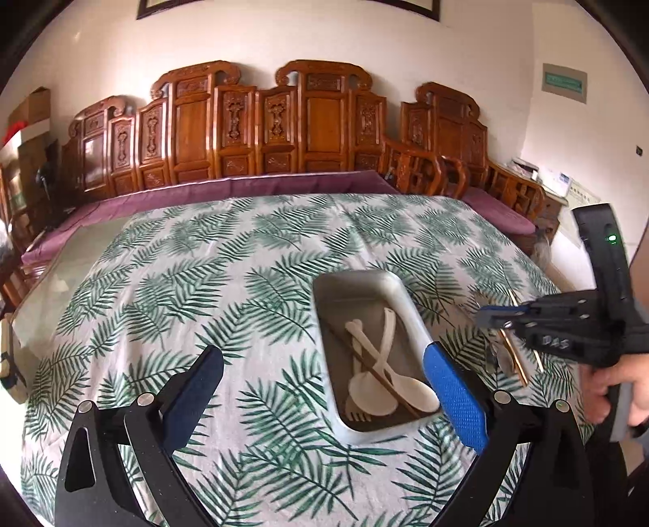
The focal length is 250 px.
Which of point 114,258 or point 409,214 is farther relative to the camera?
point 409,214

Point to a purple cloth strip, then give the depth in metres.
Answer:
(243, 187), 1.028 metres

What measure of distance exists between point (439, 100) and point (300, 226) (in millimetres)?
1374

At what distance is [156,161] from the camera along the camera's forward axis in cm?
102.5

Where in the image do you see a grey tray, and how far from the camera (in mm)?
[406,300], 306 mm

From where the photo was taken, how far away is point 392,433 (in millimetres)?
194

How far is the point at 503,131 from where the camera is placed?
4.261 feet

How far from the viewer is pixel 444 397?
88 millimetres

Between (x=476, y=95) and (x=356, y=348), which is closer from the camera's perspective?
(x=356, y=348)

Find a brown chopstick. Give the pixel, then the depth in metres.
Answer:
[377, 375], 0.256 metres

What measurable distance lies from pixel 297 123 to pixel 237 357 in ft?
3.985

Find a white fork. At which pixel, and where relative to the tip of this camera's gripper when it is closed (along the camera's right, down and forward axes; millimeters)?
(357, 414), offset (33, 99, 84)

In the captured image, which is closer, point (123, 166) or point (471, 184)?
point (123, 166)

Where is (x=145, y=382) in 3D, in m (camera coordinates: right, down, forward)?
(-0.220, 0.131, 0.228)

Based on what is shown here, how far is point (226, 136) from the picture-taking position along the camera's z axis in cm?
106.9

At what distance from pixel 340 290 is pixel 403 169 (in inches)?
36.72

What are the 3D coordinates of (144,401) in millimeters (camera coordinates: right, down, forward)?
(-64, 45, 63)

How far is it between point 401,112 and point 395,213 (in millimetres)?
990

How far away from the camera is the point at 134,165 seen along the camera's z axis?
0.991m

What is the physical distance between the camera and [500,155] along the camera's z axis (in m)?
1.404

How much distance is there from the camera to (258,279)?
15.49 inches
